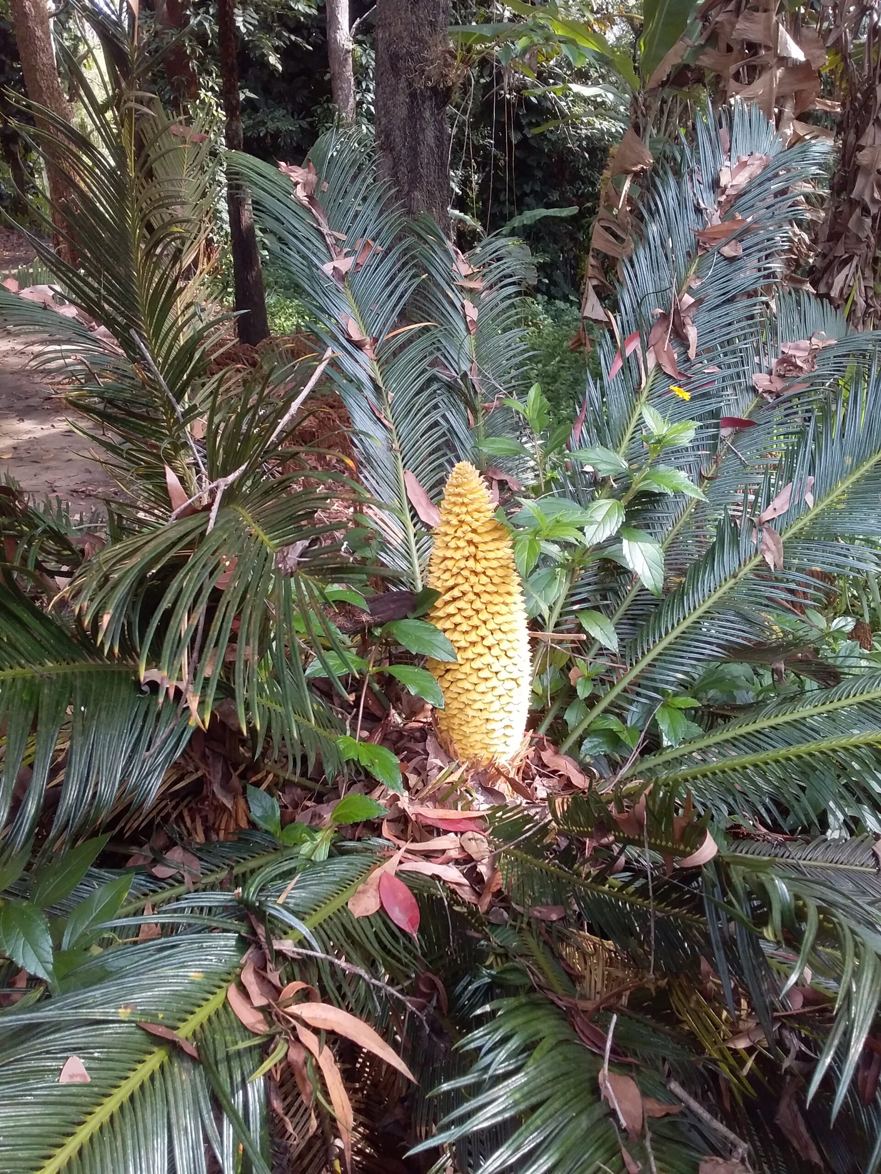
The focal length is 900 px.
> To pick up the broad green leaf at (64, 872), how wide is it across?
3.8 cm.
> depth of the fallen leaf at (351, 1031)
87.6 cm.
> From the camera, how far is the broad green leaf at (64, 872)?
94.6 cm.
